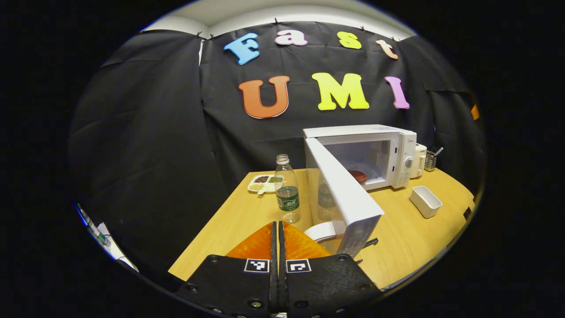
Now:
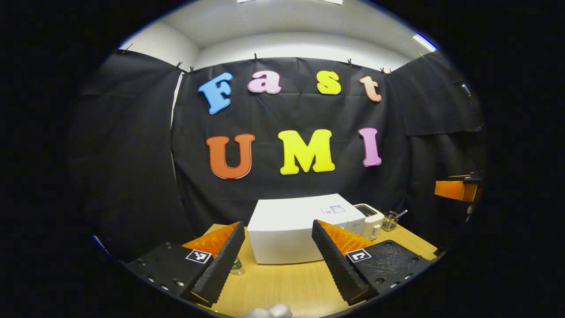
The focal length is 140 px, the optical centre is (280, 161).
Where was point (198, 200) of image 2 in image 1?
[232, 148]
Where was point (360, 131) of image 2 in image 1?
[386, 78]
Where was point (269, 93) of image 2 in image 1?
[297, 45]
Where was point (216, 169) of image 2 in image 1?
[252, 110]
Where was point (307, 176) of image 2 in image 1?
[344, 114]
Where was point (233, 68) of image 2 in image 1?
[256, 30]
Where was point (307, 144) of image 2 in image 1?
[340, 84]
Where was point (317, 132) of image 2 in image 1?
[348, 75]
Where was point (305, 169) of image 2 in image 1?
[342, 106]
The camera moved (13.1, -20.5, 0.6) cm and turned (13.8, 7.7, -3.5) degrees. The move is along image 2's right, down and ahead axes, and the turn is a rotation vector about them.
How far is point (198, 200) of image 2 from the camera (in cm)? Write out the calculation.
In image 1: (232, 148)
Lens distortion: too large to triangulate
Depth by eye ≈ 77.0 cm
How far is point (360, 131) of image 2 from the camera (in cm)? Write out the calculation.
In image 1: (386, 78)
Lens distortion: too large to triangulate
Depth by eye ≈ 82.5 cm
